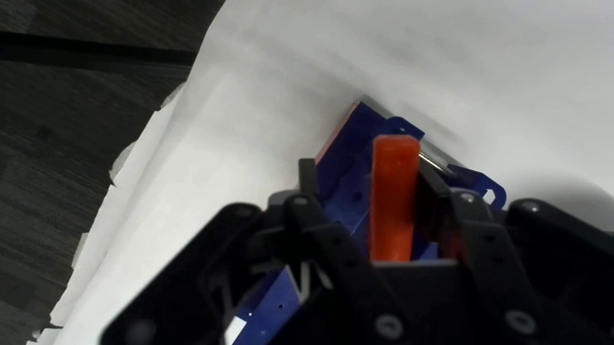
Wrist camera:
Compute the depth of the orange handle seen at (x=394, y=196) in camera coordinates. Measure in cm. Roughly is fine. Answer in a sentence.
From the lens, the orange handle seen at (x=394, y=196) is about 16cm away.
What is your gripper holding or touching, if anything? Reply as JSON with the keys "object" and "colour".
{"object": "smooth bar-shaped piece", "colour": "orange-red"}
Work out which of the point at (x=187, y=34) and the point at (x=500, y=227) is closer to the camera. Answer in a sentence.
The point at (x=187, y=34) and the point at (x=500, y=227) differ in depth, and the closer of them is the point at (x=500, y=227).
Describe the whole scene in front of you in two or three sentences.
My black gripper is reaching in from the bottom of the view, with a smooth orange-red piece between its fingers. Behind it is a dark blue object with a shiny metal bar, resting on a white sheet with a ragged edge. A dark wood-like surface shows on the left.
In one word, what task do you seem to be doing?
Manipulation
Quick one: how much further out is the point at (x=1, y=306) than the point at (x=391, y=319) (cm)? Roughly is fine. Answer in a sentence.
Seen from the camera, the point at (x=1, y=306) lies further off than the point at (x=391, y=319) by about 117cm.
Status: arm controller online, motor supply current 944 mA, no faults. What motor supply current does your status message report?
944 mA
